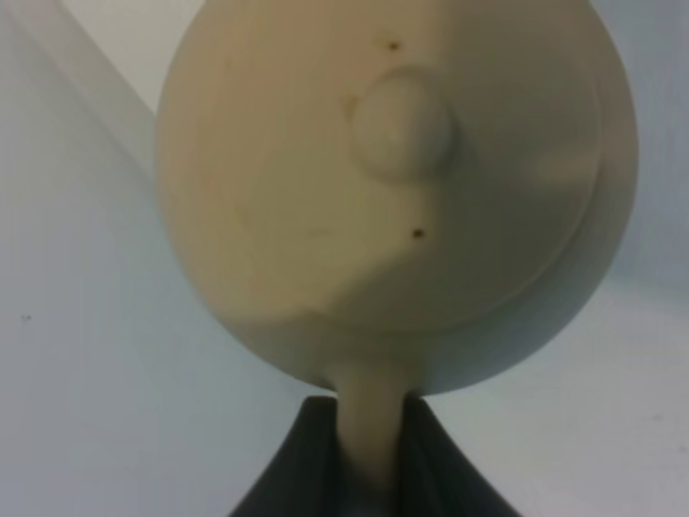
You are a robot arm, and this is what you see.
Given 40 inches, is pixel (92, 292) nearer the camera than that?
yes
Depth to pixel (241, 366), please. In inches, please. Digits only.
15.4
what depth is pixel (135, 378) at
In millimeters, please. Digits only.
377
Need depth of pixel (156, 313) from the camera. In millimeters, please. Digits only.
381
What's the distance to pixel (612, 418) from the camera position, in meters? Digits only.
0.276
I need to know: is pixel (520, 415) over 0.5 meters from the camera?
no
